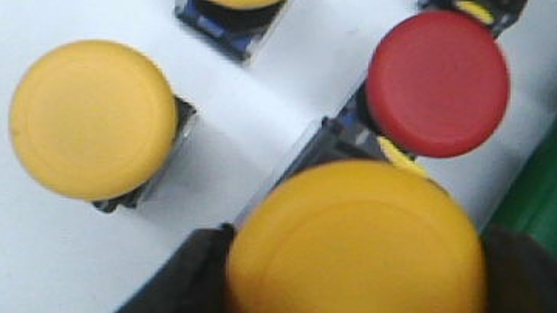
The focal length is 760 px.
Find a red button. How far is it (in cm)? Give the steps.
Pixel: (437, 79)
Edges: (437, 11), (437, 157)
Apparent size = 157 - 11 = 146 px
Physical size ≈ 3.8 cm
Distance from the camera = focal length × physical size / apparent size = 760 × 3.8 / 146 = 19.8 cm
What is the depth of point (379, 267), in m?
0.113
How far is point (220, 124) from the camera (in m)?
0.260
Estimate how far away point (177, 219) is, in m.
0.254
